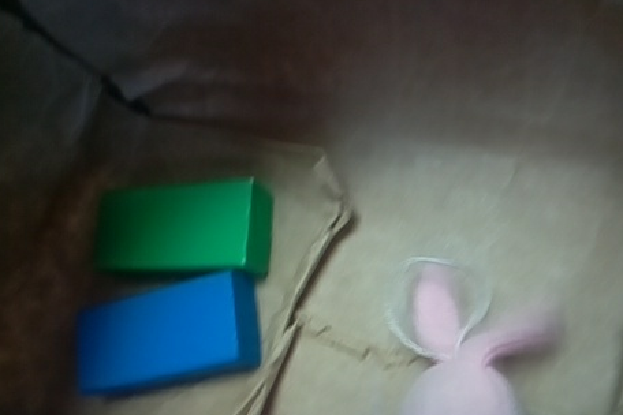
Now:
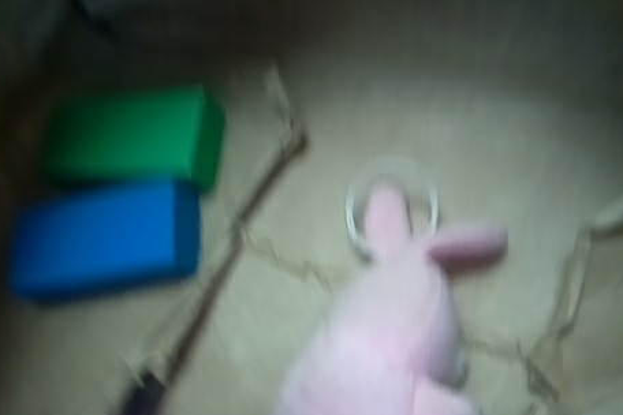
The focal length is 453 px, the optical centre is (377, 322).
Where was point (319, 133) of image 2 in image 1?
[366, 209]
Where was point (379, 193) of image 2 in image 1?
[432, 271]
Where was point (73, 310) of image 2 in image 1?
[140, 400]
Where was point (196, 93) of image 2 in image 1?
[246, 186]
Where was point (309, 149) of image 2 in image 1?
[358, 226]
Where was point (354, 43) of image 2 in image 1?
[395, 116]
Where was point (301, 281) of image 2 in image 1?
[362, 363]
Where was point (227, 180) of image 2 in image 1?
[280, 264]
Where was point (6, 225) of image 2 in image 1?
[63, 316]
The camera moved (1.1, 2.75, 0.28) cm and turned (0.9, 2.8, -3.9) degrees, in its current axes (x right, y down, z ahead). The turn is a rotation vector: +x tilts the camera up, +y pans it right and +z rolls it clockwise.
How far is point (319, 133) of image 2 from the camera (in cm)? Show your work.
Same point in image 1: (366, 209)
Lens distortion: small
Without the rotation = (366, 209) rotated by (-0.9, -2.8, 3.9) degrees = (351, 215)
Shift in y = 215 - 133 = 82 px
Pixels from centre = 215 - 322 = -107 px
Depth = (focal length × move down - pixels from centre × move ahead) / shift = (453 × 2.75 - (-107) × 0.28) / 82 = (1245.75 - (-29.96)) / 82 = 1275.71 / 82 = 15.6 cm
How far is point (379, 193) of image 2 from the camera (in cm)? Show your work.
Same point in image 1: (432, 271)
Lens distortion: small
Without the rotation = (432, 271) rotated by (-0.9, -2.8, 3.9) degrees = (413, 282)
Shift in y = 282 - 193 = 89 px
Pixels from centre = 282 - 322 = -40 px
Depth = (focal length × move down - pixels from centre × move ahead) / shift = (453 × 2.75 - (-40) × 0.28) / 89 = (1245.75 - (-11.2)) / 89 = 1256.95 / 89 = 14.1 cm
